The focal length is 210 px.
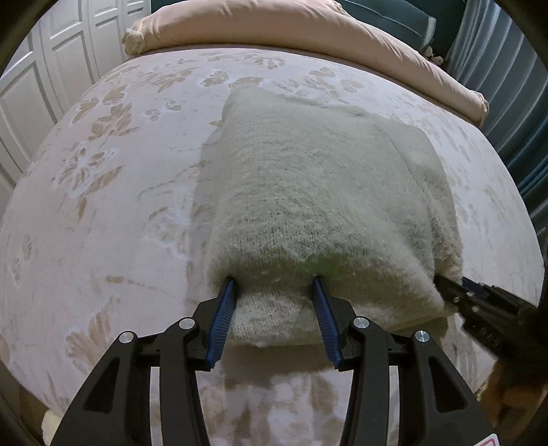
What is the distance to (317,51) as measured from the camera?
0.524 m

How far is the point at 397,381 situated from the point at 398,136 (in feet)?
0.760

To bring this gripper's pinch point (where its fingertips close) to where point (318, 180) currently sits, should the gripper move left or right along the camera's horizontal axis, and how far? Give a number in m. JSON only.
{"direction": "right", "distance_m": 0.024}

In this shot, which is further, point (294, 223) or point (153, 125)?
point (153, 125)

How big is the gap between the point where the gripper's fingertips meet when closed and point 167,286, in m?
0.086

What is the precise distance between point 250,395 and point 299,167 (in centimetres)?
15.9

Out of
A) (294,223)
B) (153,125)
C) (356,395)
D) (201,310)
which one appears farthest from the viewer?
(153,125)

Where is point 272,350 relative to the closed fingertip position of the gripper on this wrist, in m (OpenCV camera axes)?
(-0.003, 0.052, 0.003)

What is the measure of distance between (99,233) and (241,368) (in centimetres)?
17.3

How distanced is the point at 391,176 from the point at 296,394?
17.8cm

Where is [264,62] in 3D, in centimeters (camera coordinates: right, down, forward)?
(-3.0, -40.8, 39.9)

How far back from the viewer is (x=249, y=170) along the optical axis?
0.401 feet

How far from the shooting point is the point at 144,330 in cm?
12.3

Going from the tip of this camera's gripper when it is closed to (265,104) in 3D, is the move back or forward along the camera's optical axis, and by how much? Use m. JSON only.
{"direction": "forward", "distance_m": 0.030}

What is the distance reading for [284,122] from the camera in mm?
142

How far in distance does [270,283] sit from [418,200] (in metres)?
0.131

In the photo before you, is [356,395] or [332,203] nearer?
[356,395]

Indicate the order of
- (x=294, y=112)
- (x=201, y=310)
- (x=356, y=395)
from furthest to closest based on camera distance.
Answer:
(x=294, y=112), (x=201, y=310), (x=356, y=395)

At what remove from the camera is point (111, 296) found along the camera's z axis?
0.126 m

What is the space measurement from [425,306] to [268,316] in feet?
0.381

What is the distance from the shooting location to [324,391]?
4.86 inches

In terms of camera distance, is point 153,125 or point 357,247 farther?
point 153,125

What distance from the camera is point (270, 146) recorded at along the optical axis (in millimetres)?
129

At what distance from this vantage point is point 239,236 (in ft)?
0.342

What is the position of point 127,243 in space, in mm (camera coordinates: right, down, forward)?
(-131, 12, 152)

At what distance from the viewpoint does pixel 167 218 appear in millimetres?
173

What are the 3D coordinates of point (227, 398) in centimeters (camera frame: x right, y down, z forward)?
(-3.5, 12.1, 11.2)
